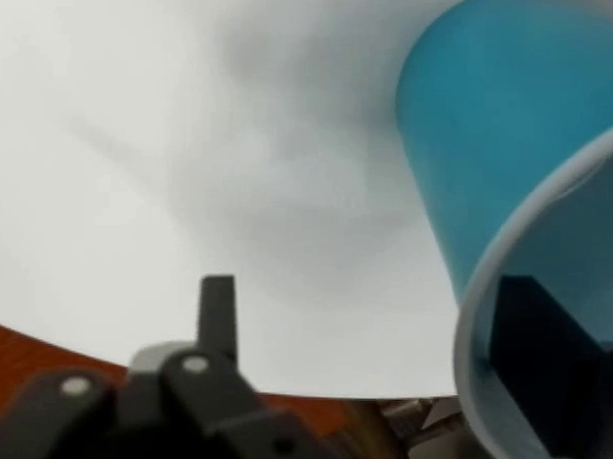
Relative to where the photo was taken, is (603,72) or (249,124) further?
(249,124)

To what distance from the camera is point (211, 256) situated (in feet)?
0.851

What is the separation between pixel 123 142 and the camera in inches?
9.16

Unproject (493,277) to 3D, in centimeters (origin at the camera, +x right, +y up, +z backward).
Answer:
(3.2, -0.8, -13.4)

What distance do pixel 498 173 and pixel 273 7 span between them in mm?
102

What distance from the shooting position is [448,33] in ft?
0.703

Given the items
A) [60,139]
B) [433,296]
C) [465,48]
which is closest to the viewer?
[465,48]

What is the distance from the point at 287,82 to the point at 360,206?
5.1 centimetres

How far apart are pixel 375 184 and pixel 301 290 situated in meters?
0.047

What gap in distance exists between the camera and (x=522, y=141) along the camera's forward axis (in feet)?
0.475

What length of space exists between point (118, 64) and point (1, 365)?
1094 millimetres

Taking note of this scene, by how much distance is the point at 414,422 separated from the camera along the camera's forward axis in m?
1.287

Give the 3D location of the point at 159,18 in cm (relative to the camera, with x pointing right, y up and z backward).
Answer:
(-4.2, 6.1, -21.5)

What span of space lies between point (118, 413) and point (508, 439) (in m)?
0.081

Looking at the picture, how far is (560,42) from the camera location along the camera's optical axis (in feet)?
0.561

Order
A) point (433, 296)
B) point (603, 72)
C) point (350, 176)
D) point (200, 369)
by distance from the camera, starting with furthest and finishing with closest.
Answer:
1. point (433, 296)
2. point (350, 176)
3. point (603, 72)
4. point (200, 369)

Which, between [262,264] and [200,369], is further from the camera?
[262,264]

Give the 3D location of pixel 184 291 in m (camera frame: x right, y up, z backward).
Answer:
(-0.043, -0.022, -0.265)

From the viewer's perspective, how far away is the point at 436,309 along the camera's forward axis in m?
0.286

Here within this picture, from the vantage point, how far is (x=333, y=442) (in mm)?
1340

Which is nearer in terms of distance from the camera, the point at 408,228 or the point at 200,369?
the point at 200,369

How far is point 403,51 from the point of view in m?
0.232
